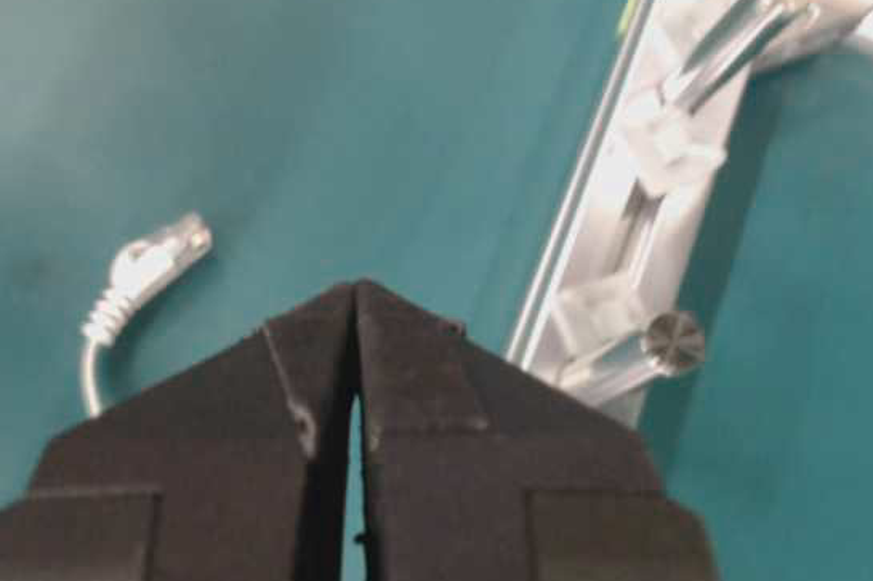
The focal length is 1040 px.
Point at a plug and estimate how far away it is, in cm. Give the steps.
Pixel: (156, 260)
Edge pixels: (79, 378), (188, 214)
Apparent span = √((188 − 79)² + (378 − 214)²) = 197 px
Actual span ≈ 4.9 cm
Distance from the camera = focal length × actual span ÷ apparent span = 1040 × 4.9 ÷ 197 = 25.9 cm
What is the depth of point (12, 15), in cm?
28.3
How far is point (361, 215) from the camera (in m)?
0.28
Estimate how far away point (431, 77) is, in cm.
29.5
